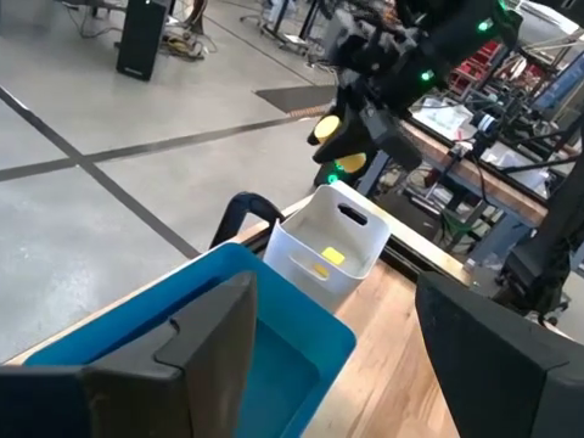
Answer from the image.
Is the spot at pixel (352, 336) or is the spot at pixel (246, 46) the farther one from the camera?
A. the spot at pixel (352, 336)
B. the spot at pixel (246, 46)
B.
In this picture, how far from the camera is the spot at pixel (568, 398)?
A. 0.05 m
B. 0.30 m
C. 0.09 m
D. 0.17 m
A.
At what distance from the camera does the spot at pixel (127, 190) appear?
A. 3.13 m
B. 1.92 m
B.
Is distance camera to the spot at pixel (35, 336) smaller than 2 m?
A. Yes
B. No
A.
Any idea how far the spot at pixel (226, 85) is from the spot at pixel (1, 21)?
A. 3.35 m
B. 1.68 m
B.
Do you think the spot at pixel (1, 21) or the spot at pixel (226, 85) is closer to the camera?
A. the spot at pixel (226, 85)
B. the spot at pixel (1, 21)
B.
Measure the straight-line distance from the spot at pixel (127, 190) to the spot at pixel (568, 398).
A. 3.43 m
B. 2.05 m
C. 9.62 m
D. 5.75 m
B.
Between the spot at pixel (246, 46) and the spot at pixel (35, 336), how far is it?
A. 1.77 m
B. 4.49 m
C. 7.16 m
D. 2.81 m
B.
